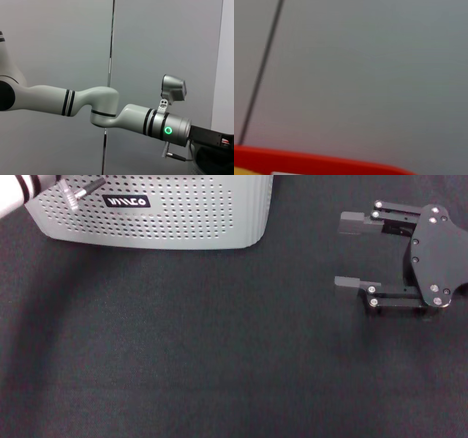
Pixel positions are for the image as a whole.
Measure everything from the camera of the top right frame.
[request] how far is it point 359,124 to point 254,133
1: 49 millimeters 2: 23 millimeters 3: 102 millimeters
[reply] 3
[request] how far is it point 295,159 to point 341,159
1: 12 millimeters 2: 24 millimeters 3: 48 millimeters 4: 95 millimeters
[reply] 3
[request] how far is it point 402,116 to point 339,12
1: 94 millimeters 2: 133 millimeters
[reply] 2
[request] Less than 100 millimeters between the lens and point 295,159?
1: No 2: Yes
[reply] 1
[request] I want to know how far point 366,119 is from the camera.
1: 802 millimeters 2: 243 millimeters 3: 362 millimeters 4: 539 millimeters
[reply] 3
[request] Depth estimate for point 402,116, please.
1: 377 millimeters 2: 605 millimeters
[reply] 1
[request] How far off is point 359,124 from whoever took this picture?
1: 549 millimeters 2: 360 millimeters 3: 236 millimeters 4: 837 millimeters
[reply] 2
